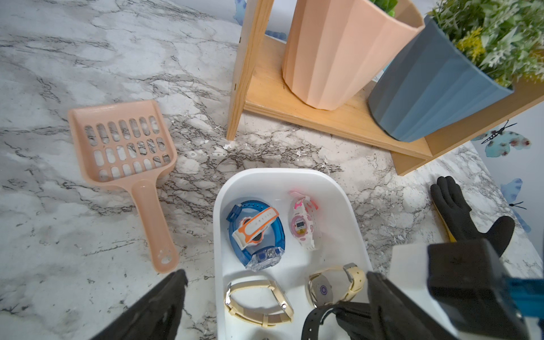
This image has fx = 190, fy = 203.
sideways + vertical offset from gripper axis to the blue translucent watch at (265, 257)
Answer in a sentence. Shift 0.010 m to the left and 0.075 m down.
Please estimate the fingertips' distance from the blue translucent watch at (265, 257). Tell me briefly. roughly 0.109 m
